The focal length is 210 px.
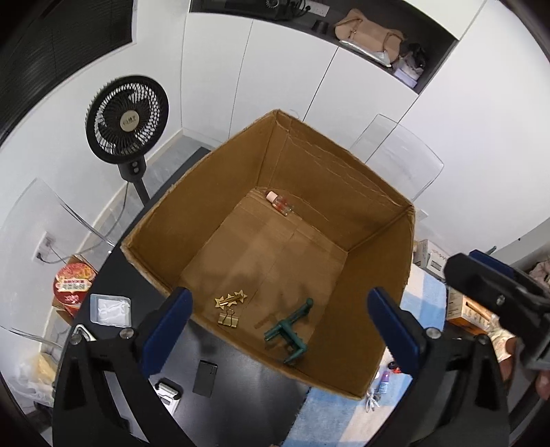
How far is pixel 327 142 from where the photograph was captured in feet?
0.963

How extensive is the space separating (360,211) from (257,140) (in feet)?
0.700

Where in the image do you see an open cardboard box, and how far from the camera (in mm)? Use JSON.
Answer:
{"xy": [378, 203], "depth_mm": 321}

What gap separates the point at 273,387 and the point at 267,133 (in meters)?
0.440

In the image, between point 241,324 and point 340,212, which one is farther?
point 340,212

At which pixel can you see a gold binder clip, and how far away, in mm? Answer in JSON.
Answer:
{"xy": [228, 318], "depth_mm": 318}

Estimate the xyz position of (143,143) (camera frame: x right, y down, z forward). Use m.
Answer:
(-0.347, -0.211, 0.425)

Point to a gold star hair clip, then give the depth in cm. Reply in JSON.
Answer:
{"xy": [231, 298], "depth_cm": 33.9}

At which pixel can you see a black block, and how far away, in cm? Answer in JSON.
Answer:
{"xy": [205, 378], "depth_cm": 27.2}

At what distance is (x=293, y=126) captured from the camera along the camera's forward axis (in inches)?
11.88

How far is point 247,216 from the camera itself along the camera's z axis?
42.4 cm

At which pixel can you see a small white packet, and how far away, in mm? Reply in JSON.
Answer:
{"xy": [110, 309], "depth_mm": 271}

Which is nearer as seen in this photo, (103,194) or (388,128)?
(388,128)

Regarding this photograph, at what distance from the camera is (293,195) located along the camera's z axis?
0.428 meters

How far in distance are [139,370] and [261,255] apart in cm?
35.1

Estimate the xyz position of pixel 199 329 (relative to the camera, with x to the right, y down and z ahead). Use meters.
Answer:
(-0.139, 0.178, 0.315)

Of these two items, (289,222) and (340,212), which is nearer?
(340,212)

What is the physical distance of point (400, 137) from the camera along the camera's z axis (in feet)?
2.675

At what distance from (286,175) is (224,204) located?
0.425ft

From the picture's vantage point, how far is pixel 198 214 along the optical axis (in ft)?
0.915

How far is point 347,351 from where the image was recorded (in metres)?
0.222

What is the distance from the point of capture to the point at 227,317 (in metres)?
0.318

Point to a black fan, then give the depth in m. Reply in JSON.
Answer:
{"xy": [128, 119], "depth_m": 0.344}
